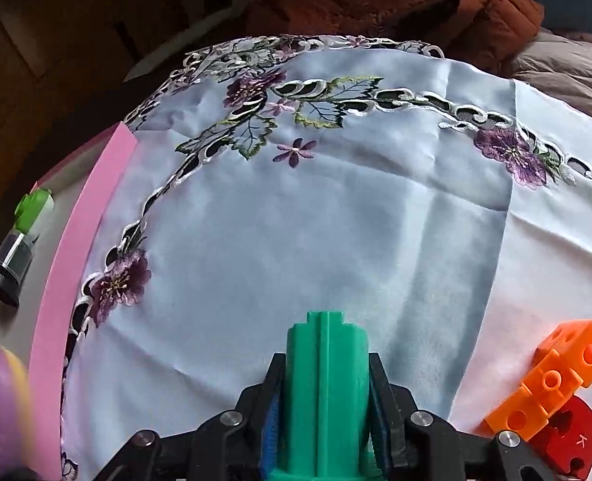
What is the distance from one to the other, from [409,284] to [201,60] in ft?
1.217

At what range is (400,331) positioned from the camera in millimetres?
118

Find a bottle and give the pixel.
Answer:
(20, 244)

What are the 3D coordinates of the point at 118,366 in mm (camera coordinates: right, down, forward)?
(-102, 65, 133)

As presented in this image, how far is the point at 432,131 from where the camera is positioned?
0.588 ft

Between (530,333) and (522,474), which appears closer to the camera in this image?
(522,474)

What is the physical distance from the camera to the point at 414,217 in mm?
147

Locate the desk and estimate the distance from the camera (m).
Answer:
(327, 249), 0.146 m

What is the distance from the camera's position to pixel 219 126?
23.1cm

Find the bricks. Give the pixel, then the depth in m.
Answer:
(561,373), 0.066 m

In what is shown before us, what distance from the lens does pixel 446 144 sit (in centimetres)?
17.1

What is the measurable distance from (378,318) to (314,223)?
0.198 ft

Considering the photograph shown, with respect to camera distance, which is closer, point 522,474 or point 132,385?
point 522,474

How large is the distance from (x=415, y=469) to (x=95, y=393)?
0.559 ft

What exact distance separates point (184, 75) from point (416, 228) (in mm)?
348

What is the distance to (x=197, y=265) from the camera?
0.512ft

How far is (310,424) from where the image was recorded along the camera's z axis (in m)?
0.075

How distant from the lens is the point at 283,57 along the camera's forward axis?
289 mm

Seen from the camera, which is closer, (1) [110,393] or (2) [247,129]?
(1) [110,393]

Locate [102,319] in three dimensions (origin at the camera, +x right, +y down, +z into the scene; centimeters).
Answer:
(-12.4, 4.4, 15.2)
